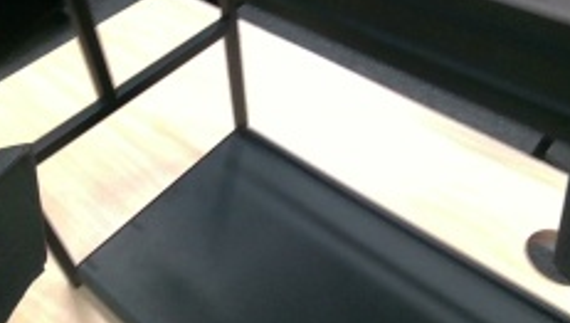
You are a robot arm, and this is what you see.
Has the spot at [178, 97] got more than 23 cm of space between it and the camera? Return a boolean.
true
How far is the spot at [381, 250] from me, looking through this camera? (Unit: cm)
I'd say 44 cm.
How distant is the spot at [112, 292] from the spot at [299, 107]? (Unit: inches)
Estimated: 10 in.
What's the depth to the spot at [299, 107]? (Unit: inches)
It's 22 in away.
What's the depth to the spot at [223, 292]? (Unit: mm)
The spot at [223, 292] sits about 412 mm away.
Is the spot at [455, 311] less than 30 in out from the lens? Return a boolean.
true
